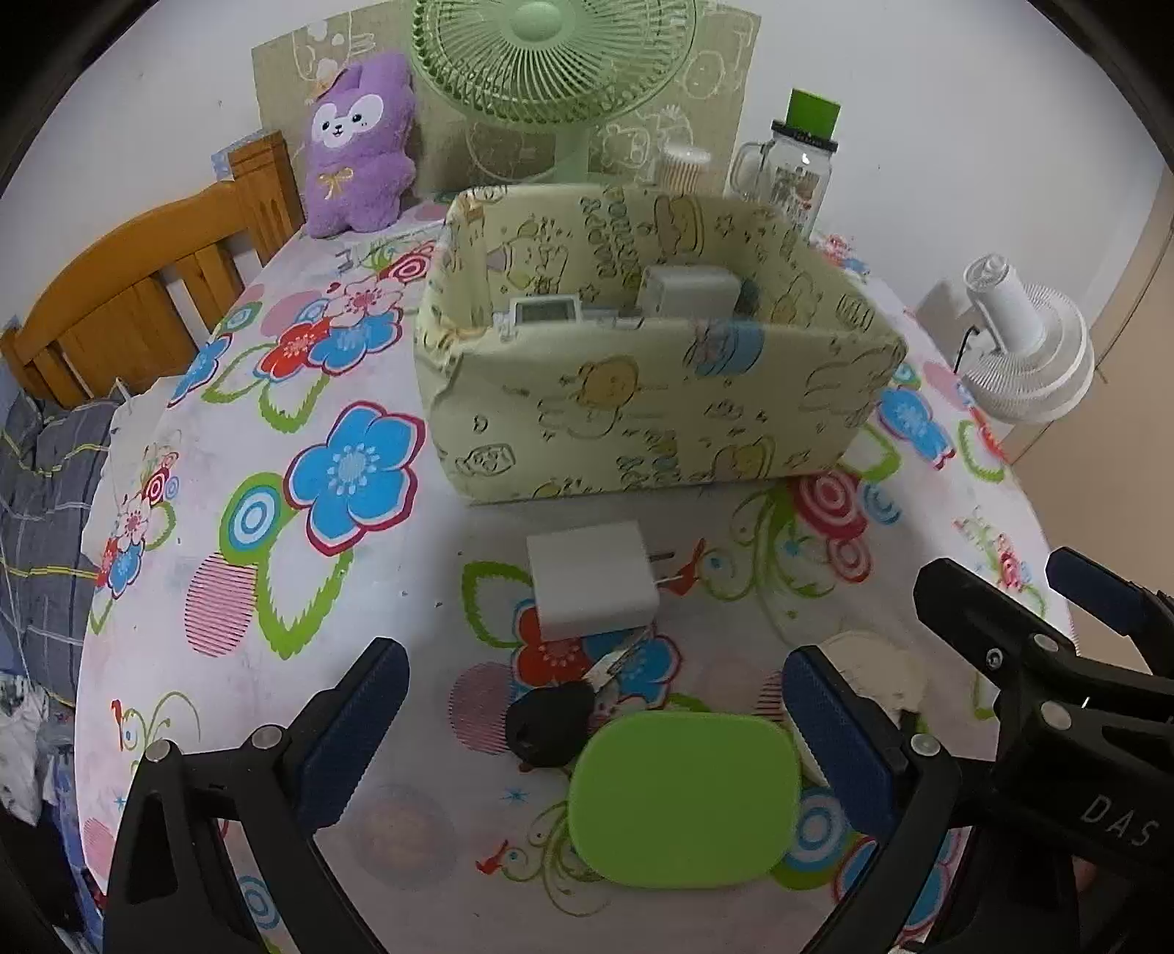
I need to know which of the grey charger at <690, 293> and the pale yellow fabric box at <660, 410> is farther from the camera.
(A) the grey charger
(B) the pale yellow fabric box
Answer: (A)
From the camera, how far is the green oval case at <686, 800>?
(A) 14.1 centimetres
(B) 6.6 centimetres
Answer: (A)
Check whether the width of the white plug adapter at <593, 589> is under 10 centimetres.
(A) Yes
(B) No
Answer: (A)
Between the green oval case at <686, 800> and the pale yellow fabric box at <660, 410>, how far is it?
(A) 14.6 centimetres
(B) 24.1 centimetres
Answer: (A)
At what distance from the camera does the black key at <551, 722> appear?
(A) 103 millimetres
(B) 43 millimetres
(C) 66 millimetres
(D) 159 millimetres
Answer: (D)
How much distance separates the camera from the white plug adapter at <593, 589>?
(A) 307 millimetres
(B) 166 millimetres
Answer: (B)
